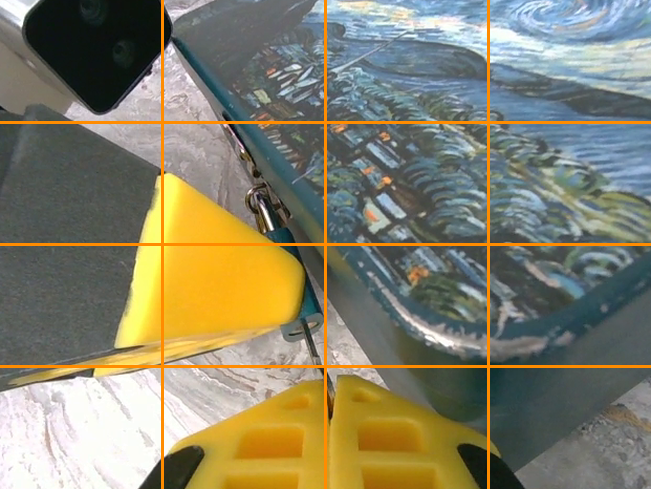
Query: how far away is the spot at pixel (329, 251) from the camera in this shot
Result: 7.9 centimetres
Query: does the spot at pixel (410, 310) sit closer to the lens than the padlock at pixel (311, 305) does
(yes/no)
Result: yes
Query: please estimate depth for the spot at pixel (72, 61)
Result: 12.1 centimetres
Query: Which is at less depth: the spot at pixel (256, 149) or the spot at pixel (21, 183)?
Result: the spot at pixel (21, 183)
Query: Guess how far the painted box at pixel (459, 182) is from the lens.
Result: 7.4 centimetres
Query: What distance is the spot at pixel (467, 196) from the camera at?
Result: 7.1 centimetres
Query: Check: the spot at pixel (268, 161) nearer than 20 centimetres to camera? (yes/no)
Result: yes
